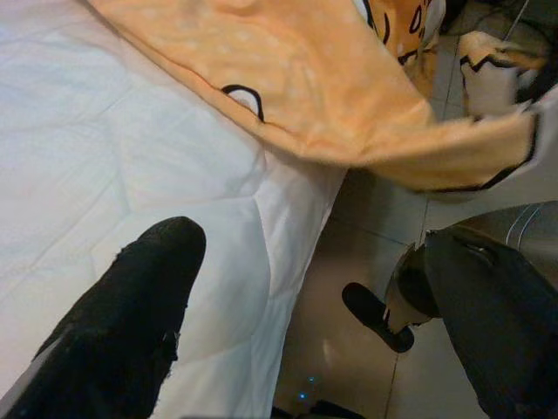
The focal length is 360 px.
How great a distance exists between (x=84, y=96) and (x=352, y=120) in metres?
0.236

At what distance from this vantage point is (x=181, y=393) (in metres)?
0.239

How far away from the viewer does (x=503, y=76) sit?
0.255 metres

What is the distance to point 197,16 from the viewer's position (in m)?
0.320

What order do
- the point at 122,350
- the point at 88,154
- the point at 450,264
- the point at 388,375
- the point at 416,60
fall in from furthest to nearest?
the point at 388,375, the point at 416,60, the point at 88,154, the point at 450,264, the point at 122,350

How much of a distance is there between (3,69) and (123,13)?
0.385ft

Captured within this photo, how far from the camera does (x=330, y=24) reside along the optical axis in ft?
1.063

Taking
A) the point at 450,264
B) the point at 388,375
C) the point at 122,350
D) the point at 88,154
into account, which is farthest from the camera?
the point at 388,375

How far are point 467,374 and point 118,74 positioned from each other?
0.337 m

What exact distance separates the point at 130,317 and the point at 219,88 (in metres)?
0.260

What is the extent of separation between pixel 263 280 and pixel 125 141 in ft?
0.515

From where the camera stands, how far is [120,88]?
11.97 inches

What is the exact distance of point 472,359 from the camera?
2.96 inches

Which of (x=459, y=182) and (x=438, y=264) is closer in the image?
(x=438, y=264)

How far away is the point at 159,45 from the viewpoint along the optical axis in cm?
28.8

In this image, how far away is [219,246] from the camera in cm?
27.1

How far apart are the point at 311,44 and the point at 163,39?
0.438 feet

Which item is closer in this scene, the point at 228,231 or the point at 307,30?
the point at 228,231

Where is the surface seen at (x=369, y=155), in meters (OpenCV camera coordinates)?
(0.070, -0.045, 0.286)

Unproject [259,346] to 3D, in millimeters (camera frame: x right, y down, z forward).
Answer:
(-18, 107, 282)

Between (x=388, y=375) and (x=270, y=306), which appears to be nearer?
(x=270, y=306)

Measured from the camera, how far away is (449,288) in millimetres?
88

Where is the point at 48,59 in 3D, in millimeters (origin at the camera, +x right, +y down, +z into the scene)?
(-207, -135, 311)
